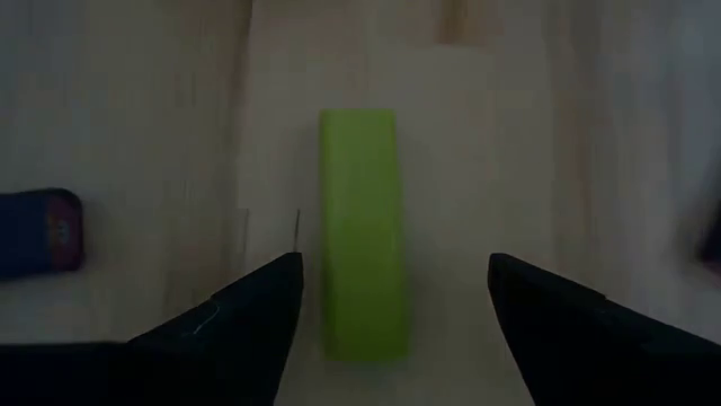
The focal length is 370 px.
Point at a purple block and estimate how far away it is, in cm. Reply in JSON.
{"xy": [36, 231], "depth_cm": 9.9}
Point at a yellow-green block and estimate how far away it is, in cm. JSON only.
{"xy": [361, 226], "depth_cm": 10.6}
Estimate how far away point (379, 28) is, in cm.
13.3
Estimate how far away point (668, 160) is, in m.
0.14
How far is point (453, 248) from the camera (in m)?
0.12
